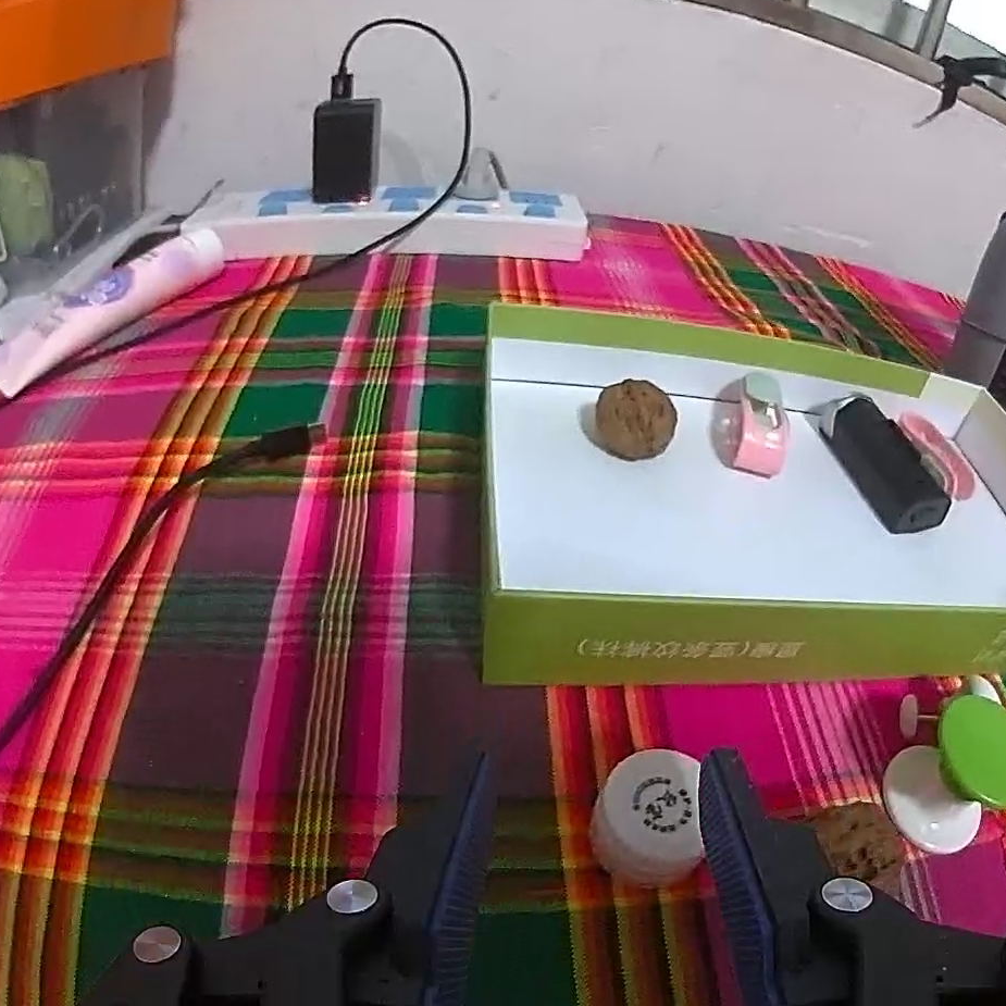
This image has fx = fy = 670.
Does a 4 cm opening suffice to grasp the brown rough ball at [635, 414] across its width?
Yes.

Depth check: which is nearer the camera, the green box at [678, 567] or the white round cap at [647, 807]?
The white round cap.

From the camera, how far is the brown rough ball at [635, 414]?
22.3 cm.

